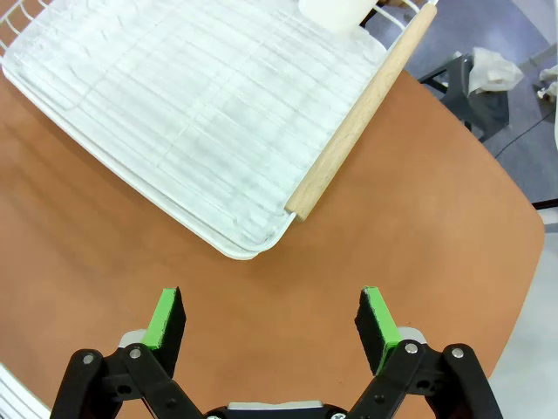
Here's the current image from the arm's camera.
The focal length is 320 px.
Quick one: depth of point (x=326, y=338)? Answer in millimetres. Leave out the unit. 310
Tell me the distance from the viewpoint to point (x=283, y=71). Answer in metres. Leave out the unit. 0.329
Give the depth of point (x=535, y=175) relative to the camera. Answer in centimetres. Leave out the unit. 127.6
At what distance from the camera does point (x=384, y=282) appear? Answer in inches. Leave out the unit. 12.9
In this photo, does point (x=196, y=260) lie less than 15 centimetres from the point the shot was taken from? No
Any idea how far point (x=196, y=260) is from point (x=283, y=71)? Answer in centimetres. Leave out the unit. 22.4
